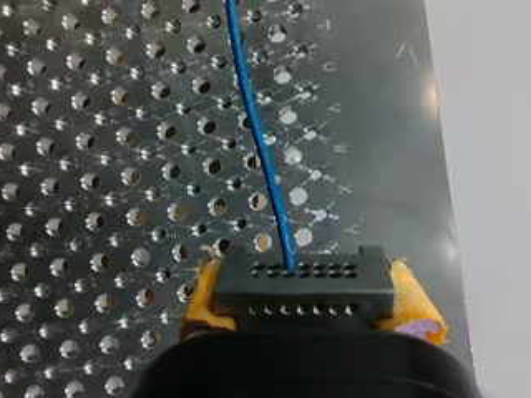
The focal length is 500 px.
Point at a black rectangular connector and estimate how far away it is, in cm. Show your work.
Location: (334, 294)
Edges: (214, 289), (392, 287)
Apparent size = sqrt((392 - 214)^2 + (289 - 287)^2) = 178 px
Real size: about 4.1 cm
Depth = focal length * real size / apparent size = 500 * 4.1 / 178 = 11.5 cm
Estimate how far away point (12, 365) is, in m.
0.246
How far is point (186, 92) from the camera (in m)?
0.247
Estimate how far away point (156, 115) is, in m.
0.247
